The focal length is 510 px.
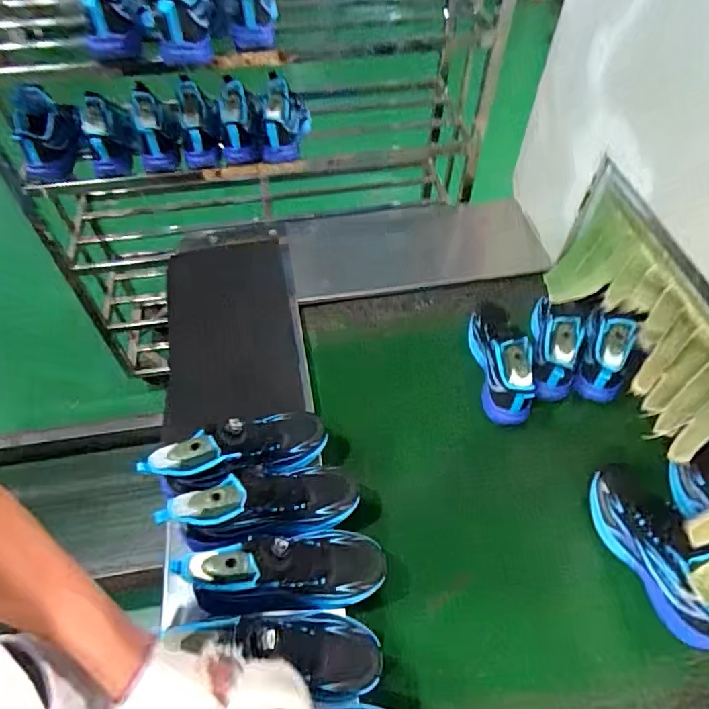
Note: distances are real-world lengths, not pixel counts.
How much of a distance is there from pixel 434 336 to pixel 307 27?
65.6 centimetres

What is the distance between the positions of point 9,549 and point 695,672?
0.798 meters

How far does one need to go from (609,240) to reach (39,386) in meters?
1.682

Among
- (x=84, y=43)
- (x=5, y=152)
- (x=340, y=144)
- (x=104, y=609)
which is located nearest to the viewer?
(x=104, y=609)

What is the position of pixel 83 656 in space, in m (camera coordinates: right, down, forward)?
(-0.223, 0.248, 0.418)

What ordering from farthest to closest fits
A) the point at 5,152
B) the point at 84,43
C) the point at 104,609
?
the point at 5,152 → the point at 84,43 → the point at 104,609

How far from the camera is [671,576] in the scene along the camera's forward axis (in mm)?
651

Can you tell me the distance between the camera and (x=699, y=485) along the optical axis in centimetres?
75.1

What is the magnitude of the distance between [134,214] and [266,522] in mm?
1037

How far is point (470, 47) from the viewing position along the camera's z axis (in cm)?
110.4

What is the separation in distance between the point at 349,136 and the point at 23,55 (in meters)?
0.661

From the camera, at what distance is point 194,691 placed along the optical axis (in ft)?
1.454

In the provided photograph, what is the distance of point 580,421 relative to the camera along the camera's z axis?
0.874 meters

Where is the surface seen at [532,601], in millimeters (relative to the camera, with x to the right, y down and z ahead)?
(255, 353, 729)

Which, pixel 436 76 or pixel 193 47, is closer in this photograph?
pixel 193 47

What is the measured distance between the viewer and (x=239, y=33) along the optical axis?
2.835 feet

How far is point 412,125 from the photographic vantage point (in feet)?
3.951

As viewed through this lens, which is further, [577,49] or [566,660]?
[577,49]

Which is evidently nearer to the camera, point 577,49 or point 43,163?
point 577,49

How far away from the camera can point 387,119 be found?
1.259 m

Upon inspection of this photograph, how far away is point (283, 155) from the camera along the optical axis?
1.015 meters

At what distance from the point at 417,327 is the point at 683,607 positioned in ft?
1.918

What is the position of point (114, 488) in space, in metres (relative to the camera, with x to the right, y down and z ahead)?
(-0.598, 0.334, 1.269)
